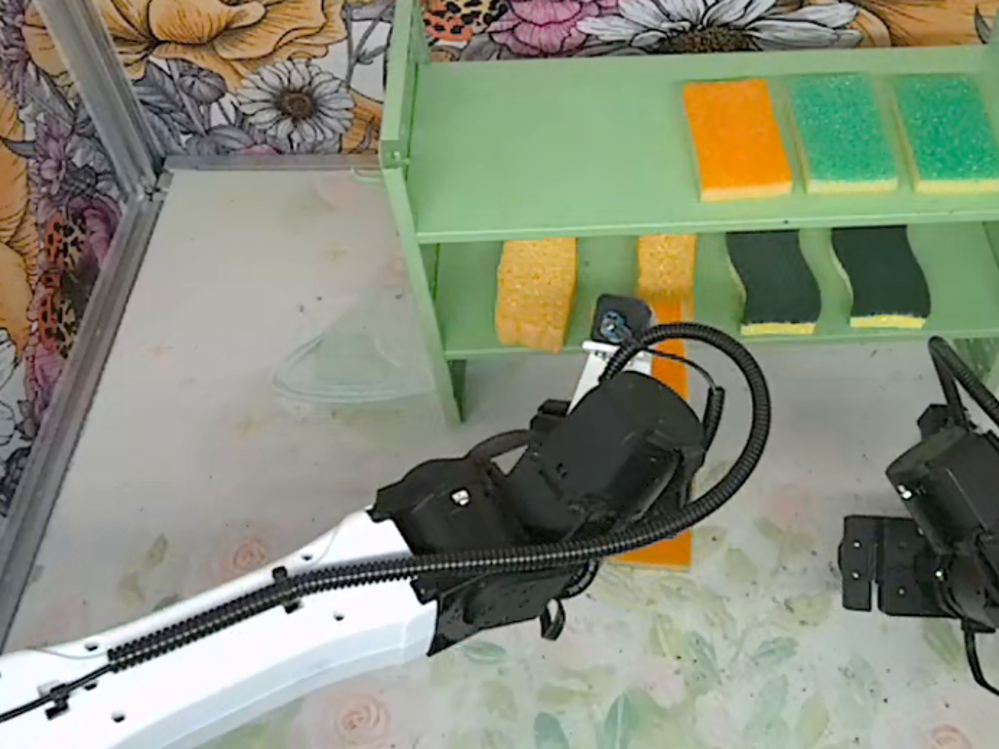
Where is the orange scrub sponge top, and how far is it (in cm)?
(741, 153), 84.2 cm
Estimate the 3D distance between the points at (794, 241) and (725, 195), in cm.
16.4
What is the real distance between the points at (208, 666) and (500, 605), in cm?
13.4
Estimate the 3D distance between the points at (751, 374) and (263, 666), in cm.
28.6
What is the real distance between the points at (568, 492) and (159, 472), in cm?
58.8
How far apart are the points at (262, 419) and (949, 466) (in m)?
0.654
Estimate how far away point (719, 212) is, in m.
0.824
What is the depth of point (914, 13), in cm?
114.4
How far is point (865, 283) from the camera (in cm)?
95.2
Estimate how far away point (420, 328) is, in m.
0.897
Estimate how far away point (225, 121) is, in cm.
125.5
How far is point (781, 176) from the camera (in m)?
0.836
